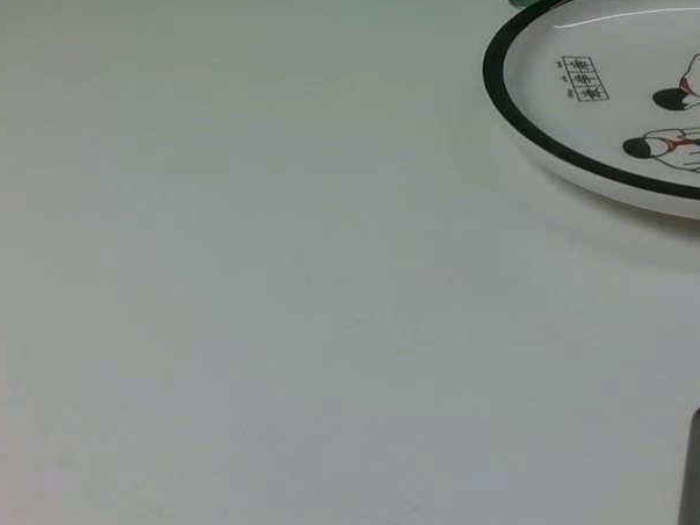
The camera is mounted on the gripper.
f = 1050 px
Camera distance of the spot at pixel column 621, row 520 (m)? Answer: 0.271 meters
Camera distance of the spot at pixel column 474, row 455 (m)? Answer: 0.291 meters
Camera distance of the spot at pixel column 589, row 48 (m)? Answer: 0.457 meters
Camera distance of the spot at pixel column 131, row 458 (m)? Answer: 0.299 meters
